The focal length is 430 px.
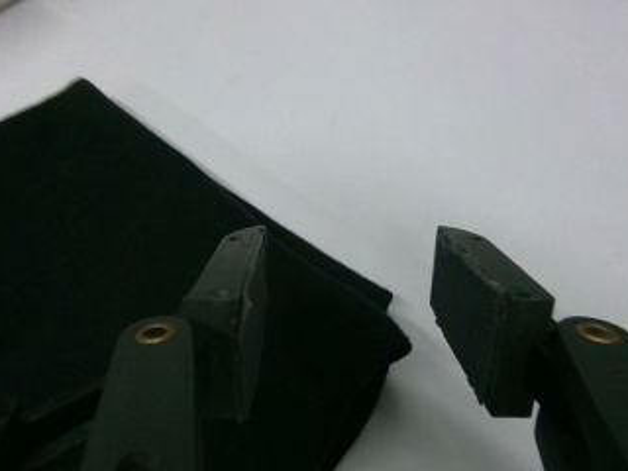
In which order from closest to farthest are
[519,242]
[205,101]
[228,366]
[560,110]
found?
1. [228,366]
2. [519,242]
3. [560,110]
4. [205,101]

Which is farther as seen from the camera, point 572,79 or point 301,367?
point 572,79

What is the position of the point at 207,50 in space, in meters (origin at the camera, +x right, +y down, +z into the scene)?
(-0.057, -0.098, 0.225)

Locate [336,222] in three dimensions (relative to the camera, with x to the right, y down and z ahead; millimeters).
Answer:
(8, -5, 159)

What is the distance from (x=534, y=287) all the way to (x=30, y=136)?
213 mm

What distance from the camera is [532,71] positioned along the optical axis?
192 mm

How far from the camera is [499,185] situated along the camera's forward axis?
16.0 cm

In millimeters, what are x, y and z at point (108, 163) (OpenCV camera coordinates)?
(-88, -31, 182)

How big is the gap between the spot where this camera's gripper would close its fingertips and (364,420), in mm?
46

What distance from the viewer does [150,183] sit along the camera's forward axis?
0.572 feet

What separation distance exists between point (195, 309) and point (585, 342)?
0.206 feet

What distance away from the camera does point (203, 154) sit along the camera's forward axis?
18.4 cm

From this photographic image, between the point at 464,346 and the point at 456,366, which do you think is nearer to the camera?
the point at 464,346

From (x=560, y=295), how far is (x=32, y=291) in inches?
7.17

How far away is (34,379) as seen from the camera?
124mm

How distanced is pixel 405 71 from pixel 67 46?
189 millimetres

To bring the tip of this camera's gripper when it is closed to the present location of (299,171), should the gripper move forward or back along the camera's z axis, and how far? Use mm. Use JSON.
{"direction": "forward", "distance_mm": 61}

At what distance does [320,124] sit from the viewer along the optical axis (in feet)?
0.614

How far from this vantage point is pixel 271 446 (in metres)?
0.113

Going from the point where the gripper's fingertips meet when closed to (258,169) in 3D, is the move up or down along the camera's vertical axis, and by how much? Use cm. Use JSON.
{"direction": "up", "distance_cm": 3.6}

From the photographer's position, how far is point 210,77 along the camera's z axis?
0.212 m

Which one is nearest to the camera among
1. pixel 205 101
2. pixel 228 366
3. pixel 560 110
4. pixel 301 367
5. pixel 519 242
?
pixel 228 366

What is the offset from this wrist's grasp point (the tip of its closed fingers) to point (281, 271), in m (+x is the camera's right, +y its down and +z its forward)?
(-0.020, 0.003, 0.025)

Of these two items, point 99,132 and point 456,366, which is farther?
point 99,132

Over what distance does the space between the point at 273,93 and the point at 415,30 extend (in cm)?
8.1

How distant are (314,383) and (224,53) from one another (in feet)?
0.575

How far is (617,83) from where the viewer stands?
0.182 meters
